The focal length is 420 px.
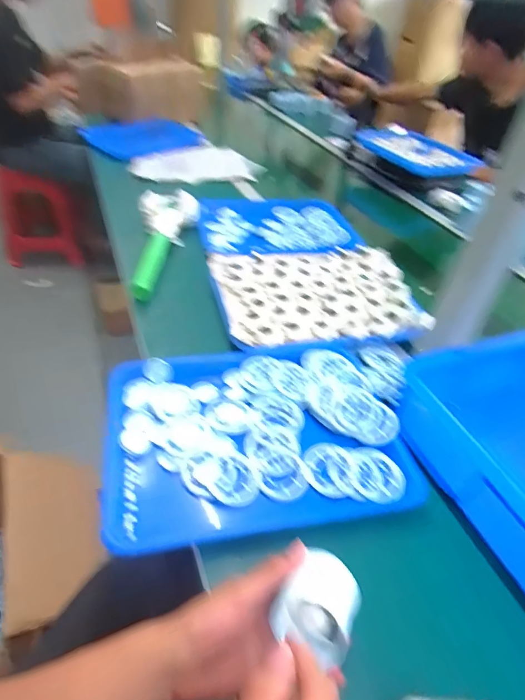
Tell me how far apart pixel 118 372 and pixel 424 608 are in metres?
0.440

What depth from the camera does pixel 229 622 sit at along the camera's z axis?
312mm

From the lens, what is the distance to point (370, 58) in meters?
2.305

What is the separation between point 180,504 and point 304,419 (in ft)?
0.593

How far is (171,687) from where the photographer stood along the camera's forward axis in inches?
11.86

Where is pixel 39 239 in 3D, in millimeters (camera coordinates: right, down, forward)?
(-1171, -579, 2178)

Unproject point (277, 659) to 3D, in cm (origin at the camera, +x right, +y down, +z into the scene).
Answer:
(0.9, 18.6, 25.0)

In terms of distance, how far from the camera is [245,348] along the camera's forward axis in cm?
59.3

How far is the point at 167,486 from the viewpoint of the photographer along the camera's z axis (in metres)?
0.450

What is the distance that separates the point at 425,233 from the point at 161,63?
3.864ft

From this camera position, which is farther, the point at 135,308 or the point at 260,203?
the point at 135,308

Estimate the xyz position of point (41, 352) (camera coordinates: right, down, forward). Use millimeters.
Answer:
(-1028, 12, 1932)

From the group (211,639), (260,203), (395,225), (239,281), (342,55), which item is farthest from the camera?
(342,55)

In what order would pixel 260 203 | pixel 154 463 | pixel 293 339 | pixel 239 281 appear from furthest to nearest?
pixel 260 203 → pixel 239 281 → pixel 293 339 → pixel 154 463

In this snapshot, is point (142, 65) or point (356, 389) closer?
point (356, 389)

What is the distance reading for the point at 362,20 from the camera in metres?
2.050

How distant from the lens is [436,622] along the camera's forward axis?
1.231ft

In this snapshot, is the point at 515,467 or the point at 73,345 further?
the point at 73,345

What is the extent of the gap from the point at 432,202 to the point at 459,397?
2.856 ft

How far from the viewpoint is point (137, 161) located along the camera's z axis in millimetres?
1247

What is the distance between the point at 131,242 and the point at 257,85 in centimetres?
129.4

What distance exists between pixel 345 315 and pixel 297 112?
60.82 inches

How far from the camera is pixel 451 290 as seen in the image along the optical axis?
1.721 feet
